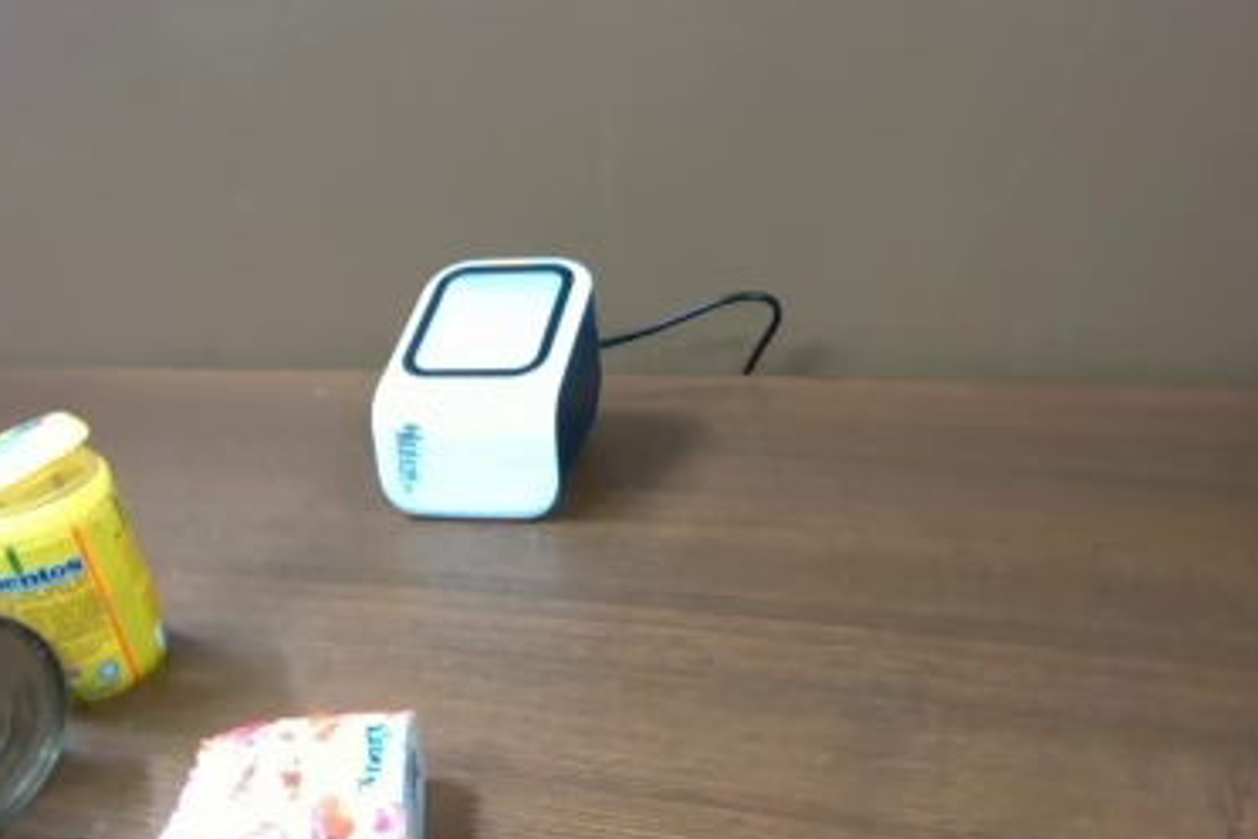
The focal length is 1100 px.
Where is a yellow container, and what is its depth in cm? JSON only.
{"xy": [32, 512], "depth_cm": 38.1}
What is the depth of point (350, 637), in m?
0.443
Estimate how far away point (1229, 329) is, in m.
0.570
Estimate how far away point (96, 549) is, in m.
0.399
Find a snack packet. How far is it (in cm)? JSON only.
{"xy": [295, 830], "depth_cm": 30.9}
